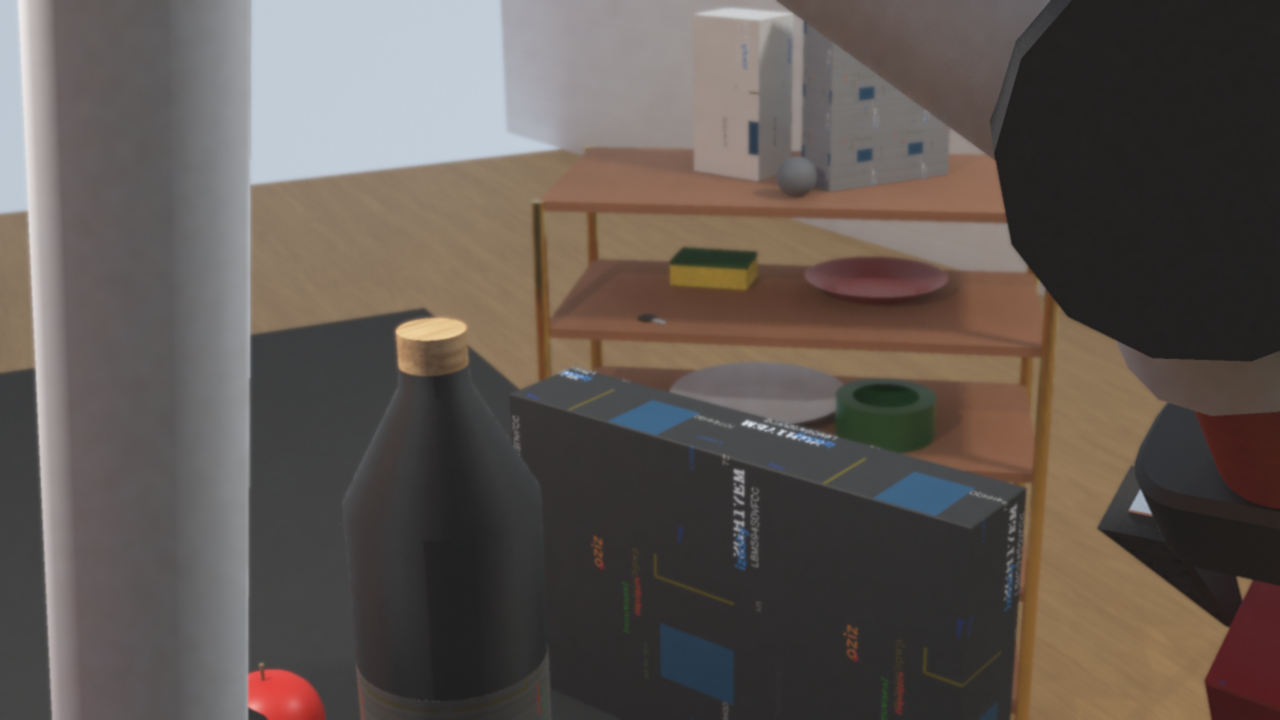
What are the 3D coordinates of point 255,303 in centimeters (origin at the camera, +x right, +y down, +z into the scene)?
(-93.2, -13.7, 382.4)

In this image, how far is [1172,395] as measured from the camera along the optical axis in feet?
1.328

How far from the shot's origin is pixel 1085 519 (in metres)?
2.612

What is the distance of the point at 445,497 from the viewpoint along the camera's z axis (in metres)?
0.663

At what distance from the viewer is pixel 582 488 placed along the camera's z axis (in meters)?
0.918

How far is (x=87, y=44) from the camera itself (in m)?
0.477

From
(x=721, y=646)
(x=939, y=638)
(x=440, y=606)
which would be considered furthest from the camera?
(x=721, y=646)

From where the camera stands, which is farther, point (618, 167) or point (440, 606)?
point (618, 167)

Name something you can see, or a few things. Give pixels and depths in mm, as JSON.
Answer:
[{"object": "box", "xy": [763, 564], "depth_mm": 845}]

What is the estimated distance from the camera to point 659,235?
434.9cm

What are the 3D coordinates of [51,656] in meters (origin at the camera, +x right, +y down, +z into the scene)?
(-0.214, 0.108, 0.575)

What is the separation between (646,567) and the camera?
2.960ft

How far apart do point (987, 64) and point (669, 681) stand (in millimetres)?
615

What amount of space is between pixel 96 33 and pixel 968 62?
266 millimetres

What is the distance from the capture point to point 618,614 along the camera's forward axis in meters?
0.928

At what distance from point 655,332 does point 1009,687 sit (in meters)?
0.934

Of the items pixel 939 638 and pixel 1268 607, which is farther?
pixel 939 638

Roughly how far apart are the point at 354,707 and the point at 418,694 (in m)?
0.302
